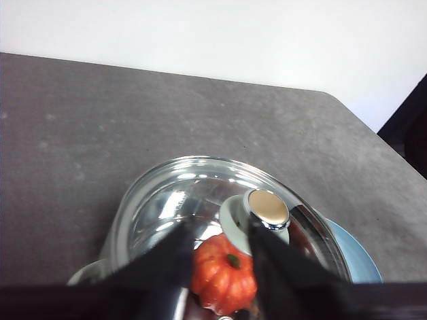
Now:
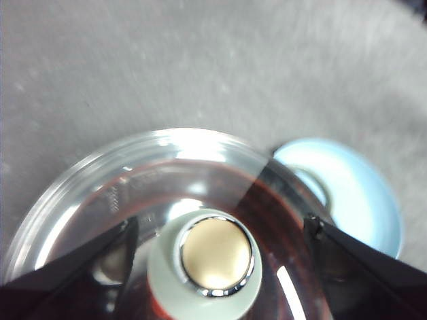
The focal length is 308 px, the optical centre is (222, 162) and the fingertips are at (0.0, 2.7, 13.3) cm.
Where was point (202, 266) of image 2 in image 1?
[260, 210]
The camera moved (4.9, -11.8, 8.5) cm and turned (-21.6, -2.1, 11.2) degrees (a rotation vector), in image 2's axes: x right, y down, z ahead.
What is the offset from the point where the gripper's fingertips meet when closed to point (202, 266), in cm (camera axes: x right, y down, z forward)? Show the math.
Match in image 1: (260, 210)
Lens distortion: small
With the camera's turn undone = (260, 210) rotated by (21.6, 2.1, -11.2) degrees = (270, 83)
Parallax in y = 83 - 266 = -183 px
Pixels from centre = 83 - 162 = -79 px
Depth = (focal length × move down - pixels from centre × move ahead) / parallax = (308 × (-11.8) - (-79) × 8.5) / (-183) = (-3634.4 - (-671.5)) / (-183) = -2962.9 / (-183) = 16.2 cm
Right of the camera = (x - centre x) × depth / focal length = (202 - 222) × 16.2 / 308 = -1.1 cm
Down from the camera = (y - centre y) × depth / focal length = (266 - 162) × 16.2 / 308 = 5.5 cm
From the fingertips = (right, down, depth) - fingertips = (-1.1, 5.5, 16.2) - (0.0, 2.7, 13.3) = (-1.1, 2.8, 2.9) cm
Would the fingertips close on that exact spot? no
